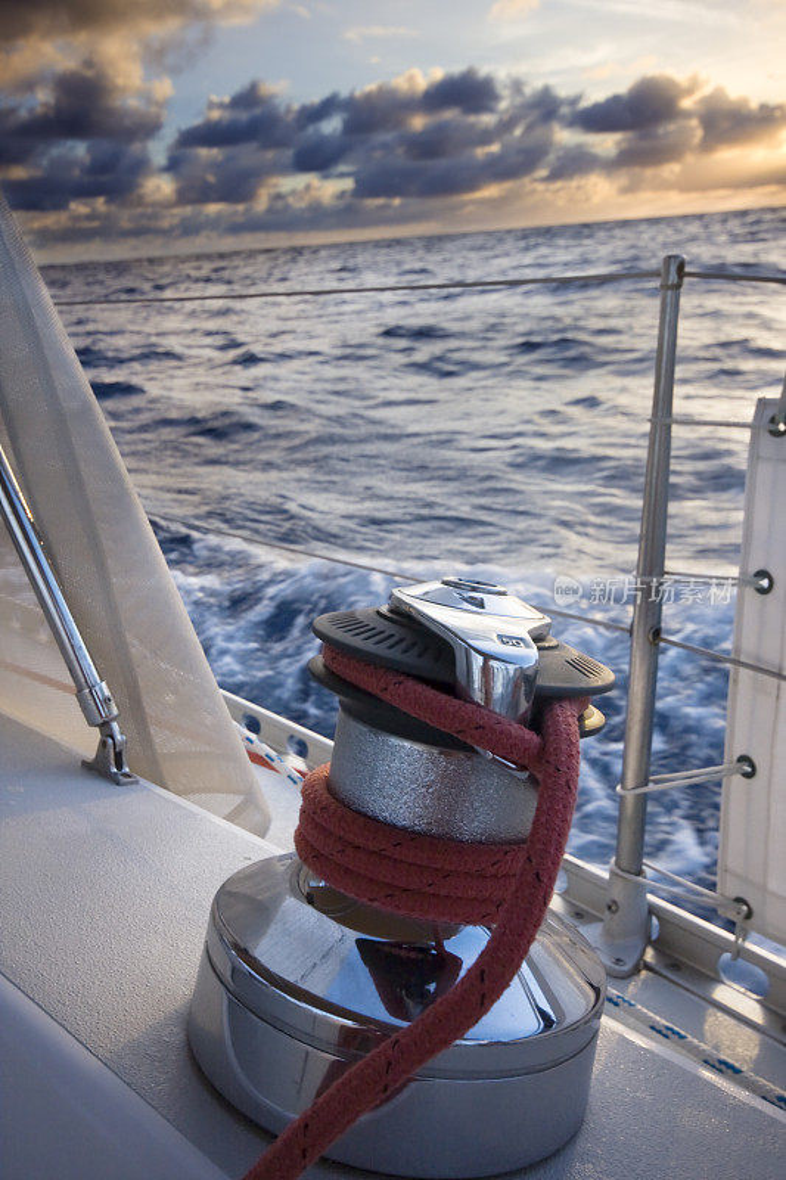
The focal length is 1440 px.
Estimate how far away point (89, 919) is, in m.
0.848
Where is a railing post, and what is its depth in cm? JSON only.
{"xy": [643, 655], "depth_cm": 131.7}
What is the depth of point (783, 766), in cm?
123.2
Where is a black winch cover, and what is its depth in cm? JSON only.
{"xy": [438, 668], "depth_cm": 71.2}
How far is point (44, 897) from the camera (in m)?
0.864
